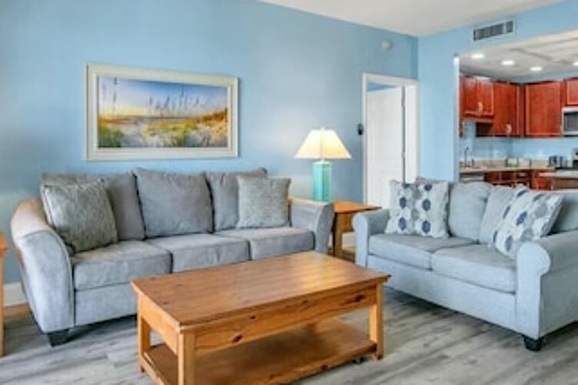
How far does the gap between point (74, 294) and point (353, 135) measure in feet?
11.5

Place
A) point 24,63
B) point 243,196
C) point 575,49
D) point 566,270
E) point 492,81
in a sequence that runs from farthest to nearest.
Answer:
point 492,81 > point 575,49 > point 243,196 > point 24,63 > point 566,270

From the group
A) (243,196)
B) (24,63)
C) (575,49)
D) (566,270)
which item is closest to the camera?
(566,270)

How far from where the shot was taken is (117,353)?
2.73 meters

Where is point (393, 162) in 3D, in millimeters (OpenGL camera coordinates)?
(1385, 420, -6076)

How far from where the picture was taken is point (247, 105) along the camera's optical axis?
4.50 m

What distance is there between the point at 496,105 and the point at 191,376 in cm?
691

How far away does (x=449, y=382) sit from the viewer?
7.78ft

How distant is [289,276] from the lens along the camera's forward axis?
2.61m

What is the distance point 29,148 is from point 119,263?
1264 millimetres

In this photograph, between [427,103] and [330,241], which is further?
[427,103]

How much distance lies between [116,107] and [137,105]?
178 mm

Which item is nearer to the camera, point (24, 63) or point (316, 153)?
point (24, 63)

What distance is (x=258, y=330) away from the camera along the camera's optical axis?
2.22 meters

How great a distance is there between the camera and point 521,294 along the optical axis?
8.88 ft

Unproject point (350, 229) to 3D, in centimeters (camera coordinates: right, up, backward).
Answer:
(60, -34, -455)

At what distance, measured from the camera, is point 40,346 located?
111 inches

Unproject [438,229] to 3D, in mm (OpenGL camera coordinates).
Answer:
(1151, -265, -3569)

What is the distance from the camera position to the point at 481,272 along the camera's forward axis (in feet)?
9.48

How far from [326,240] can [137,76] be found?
210cm

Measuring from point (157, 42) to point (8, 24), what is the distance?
1.11 m

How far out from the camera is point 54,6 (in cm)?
345

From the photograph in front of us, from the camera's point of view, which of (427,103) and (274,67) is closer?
(274,67)
